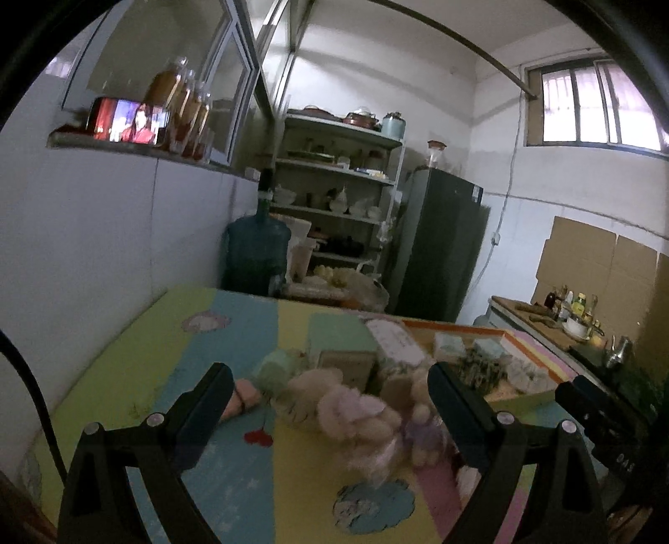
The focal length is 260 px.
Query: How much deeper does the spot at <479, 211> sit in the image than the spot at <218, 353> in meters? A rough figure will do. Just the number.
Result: 1.6
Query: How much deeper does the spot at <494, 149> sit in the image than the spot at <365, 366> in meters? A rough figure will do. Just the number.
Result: 1.5
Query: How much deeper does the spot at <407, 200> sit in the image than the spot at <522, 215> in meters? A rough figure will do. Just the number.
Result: 0.5
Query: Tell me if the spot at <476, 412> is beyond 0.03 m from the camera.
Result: yes
